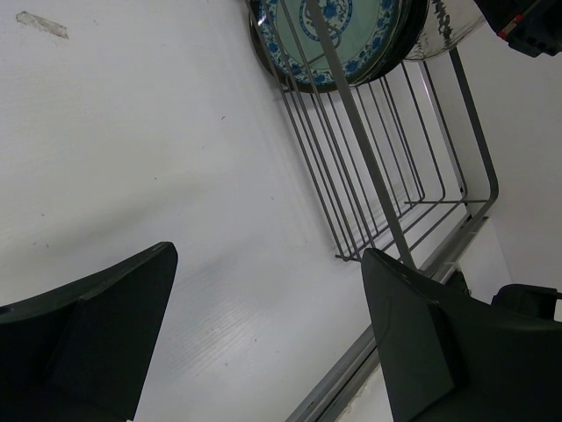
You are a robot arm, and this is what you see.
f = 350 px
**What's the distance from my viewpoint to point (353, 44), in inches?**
12.8 inches

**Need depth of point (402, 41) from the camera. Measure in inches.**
13.0 inches

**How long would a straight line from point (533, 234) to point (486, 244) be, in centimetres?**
8.6 centimetres

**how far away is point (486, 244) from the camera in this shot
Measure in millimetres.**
659 millimetres

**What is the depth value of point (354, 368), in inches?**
15.6 inches

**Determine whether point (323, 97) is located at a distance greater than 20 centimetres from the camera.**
yes

